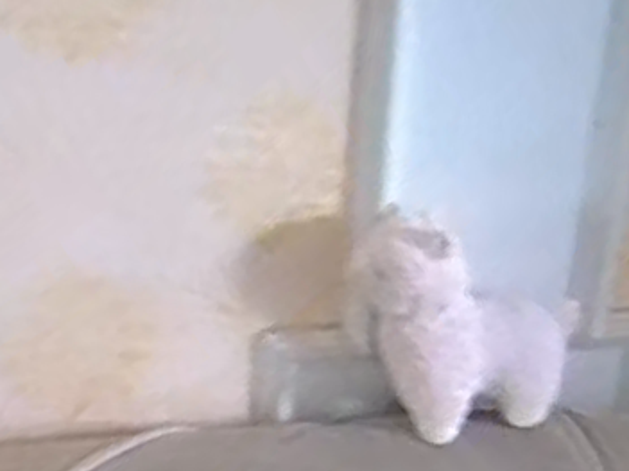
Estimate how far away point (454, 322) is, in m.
1.056
